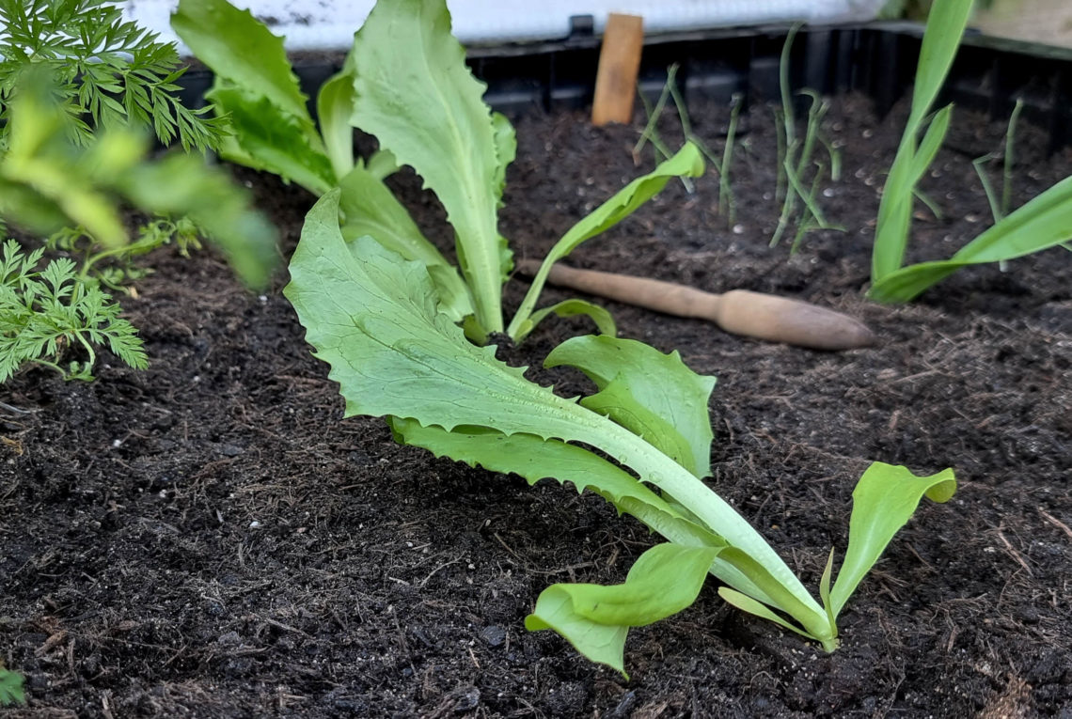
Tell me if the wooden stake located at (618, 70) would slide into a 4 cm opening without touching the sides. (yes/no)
Yes
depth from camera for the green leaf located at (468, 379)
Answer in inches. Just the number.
14.7
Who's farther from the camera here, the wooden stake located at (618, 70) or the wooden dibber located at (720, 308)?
wooden stake
